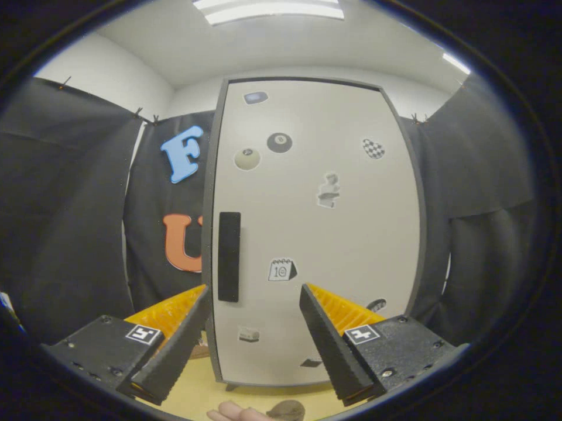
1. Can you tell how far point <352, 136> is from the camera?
12.8 inches
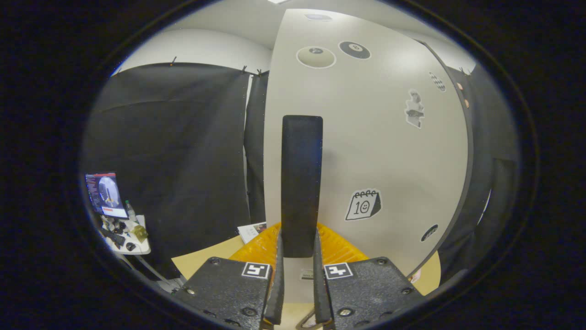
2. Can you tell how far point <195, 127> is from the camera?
33.4 inches
